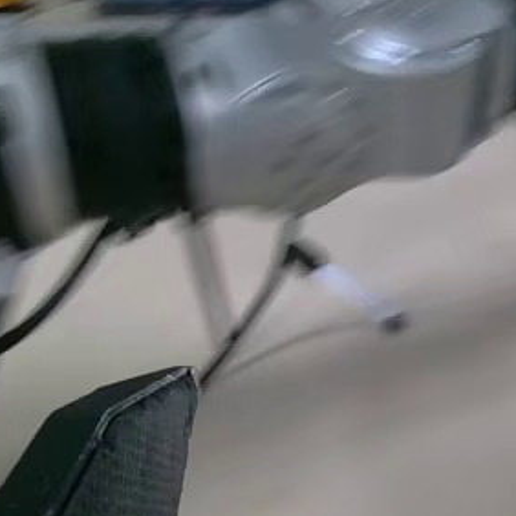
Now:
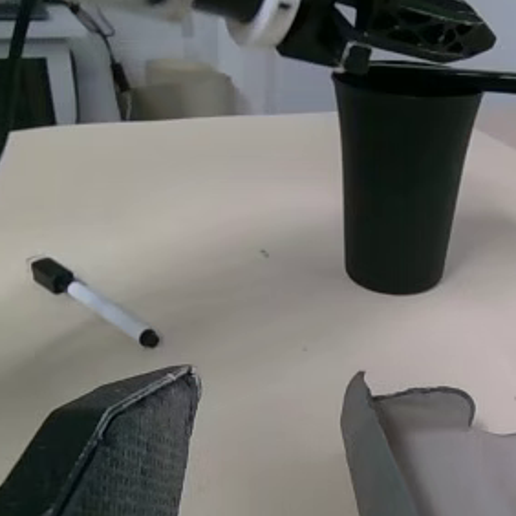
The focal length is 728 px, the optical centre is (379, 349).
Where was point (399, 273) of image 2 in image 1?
out of view
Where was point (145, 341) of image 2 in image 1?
[389, 326]
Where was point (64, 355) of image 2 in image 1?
[319, 341]
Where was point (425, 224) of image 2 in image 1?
out of view
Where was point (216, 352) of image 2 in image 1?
[460, 346]
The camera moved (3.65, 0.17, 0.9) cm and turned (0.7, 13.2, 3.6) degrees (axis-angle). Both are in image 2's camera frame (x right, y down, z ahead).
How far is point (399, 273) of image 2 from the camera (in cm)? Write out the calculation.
In image 1: out of view, so can't triangulate
Estimated depth ≈ 41.1 cm
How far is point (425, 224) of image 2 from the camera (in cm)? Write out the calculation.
In image 1: out of view, so can't triangulate
Estimated depth ≈ 39.7 cm
